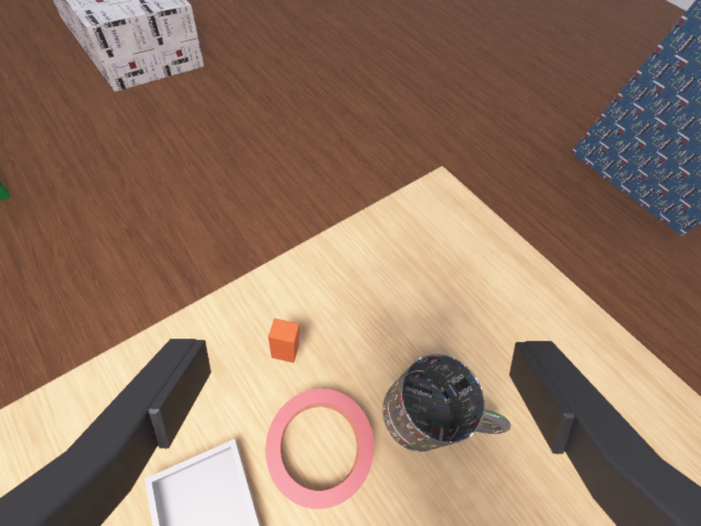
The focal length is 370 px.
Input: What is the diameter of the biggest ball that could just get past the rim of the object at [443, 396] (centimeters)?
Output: 7.5
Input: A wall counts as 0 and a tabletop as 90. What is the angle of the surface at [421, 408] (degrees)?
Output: 90
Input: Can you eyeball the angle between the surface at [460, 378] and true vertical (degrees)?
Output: 0
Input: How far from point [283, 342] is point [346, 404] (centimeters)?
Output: 9.2
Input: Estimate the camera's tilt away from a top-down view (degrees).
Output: 32
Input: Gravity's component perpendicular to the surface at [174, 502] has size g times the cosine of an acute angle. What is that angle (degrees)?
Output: 0
